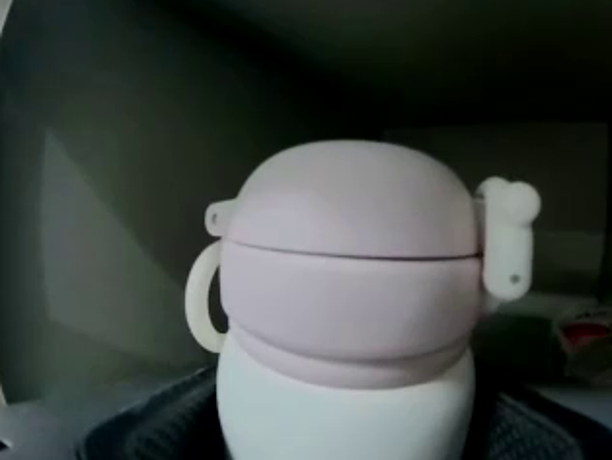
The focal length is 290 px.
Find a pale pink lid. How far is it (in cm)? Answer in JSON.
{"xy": [322, 197], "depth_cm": 5.7}
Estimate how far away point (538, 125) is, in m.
0.30
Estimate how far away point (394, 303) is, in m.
0.05
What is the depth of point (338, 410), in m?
0.05
